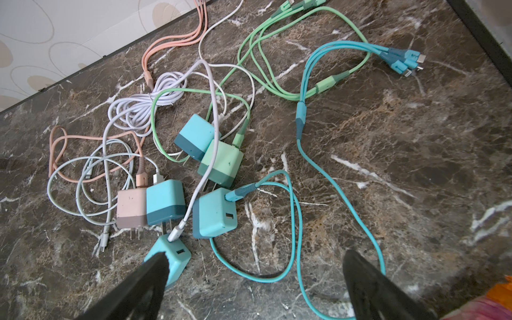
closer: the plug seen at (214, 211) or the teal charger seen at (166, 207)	the plug
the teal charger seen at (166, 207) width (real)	1.8 inches
